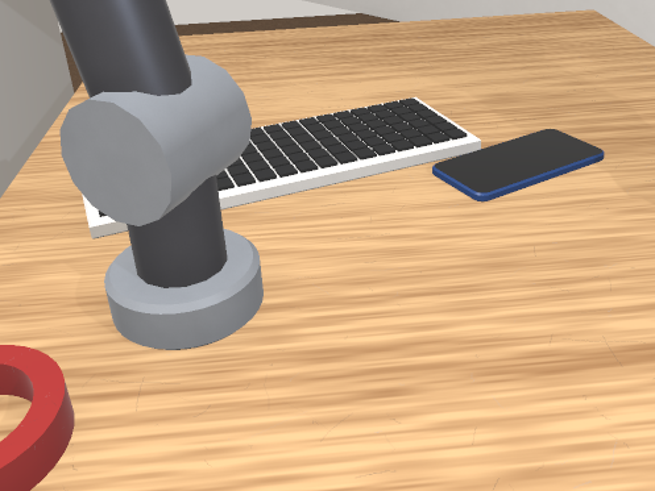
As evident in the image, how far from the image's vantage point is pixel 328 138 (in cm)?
67.9

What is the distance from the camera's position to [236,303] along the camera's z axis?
1.487ft

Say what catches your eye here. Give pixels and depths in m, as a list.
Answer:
- phone (517, 163): 0.633 m

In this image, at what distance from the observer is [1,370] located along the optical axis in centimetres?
41.9

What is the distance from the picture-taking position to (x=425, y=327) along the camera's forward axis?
1.514 ft

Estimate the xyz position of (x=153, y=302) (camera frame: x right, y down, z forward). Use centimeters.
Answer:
(-10.5, 3.4, 44.0)

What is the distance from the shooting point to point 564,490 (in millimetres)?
352

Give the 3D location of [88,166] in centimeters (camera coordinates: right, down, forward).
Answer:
(-13.5, -4.5, 40.7)

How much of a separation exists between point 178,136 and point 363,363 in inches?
6.77

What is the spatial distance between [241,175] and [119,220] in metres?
0.213

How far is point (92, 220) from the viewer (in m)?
0.573

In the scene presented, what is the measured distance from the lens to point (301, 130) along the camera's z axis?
0.698m

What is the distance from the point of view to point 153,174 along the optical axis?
1.270 ft
